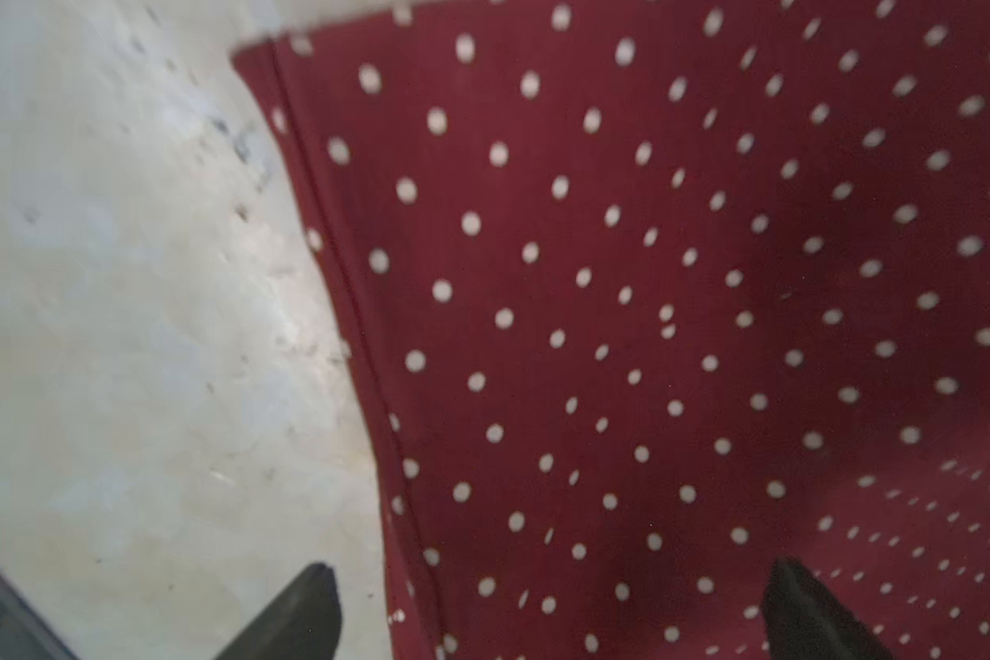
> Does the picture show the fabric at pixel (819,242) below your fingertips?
no
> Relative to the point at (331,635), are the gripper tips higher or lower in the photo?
higher
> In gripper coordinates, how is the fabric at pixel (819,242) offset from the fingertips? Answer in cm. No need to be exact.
right by 6cm / up by 4cm / forward by 4cm
